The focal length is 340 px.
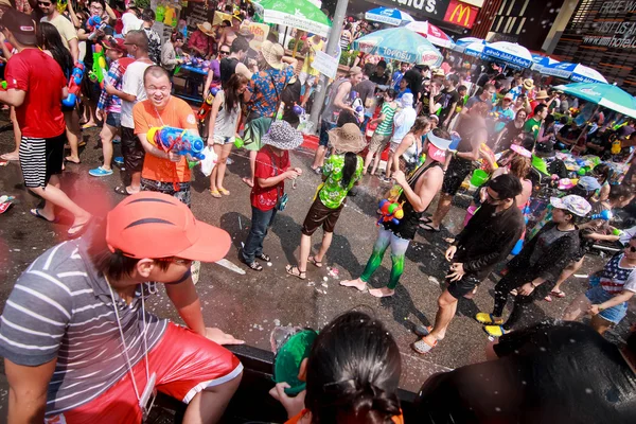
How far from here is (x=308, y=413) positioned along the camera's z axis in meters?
1.28

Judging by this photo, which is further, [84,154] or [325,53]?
[325,53]

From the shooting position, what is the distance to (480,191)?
510cm

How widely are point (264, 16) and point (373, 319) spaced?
24.6 feet

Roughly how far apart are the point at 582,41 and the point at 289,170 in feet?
93.5

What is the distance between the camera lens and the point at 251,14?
1459 cm

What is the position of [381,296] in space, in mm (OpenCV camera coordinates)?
(783, 1047, 4180)

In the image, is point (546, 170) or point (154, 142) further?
point (546, 170)

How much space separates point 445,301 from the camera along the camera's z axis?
130 inches

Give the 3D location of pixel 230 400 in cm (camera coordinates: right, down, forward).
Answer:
(-54, 116, 207)

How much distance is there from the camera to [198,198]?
5.05 m

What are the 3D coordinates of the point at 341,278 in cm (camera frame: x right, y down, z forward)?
(31, 85, 434)

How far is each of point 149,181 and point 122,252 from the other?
215 cm

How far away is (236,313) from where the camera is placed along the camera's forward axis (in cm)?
336

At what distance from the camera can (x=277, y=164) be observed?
11.3ft

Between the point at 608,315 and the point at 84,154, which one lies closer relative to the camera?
the point at 608,315

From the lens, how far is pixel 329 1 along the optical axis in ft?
74.9

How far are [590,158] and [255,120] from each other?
10281mm

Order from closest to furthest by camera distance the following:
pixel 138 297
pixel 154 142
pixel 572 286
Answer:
pixel 138 297, pixel 154 142, pixel 572 286

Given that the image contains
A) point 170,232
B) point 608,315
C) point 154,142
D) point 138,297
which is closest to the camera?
point 170,232

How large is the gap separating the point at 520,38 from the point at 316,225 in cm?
3230

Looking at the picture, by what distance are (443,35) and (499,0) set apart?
17.5m

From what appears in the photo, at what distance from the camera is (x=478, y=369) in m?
1.76
